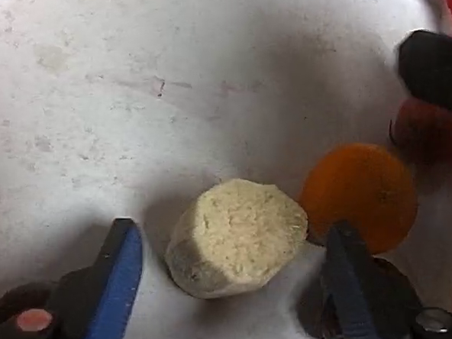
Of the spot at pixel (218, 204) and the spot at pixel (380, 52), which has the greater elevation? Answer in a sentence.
The spot at pixel (218, 204) is higher.
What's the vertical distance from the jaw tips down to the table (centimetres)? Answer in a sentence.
The drop is 2 centimeters.
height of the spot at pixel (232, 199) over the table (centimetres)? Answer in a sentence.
Its height is 4 centimeters.
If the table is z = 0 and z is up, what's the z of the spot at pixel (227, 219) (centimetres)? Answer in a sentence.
Its height is 4 centimeters.
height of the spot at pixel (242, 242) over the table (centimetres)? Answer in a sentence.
It's 4 centimeters up.
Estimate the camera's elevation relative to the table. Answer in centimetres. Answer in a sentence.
It's 15 centimeters up.
